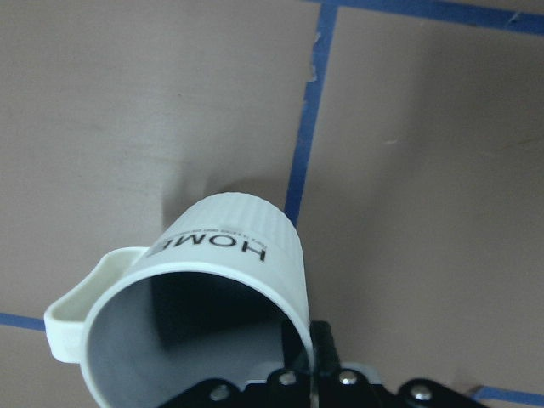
the depth at the surface at (509, 313)? No need to be exact.
approx. 270mm
If I'm looking through this camera, how far away is the surface at (84, 177)? No need to be exact.
approx. 245mm
Range to the surface at (70, 138)? No need to be exact.
approx. 238mm
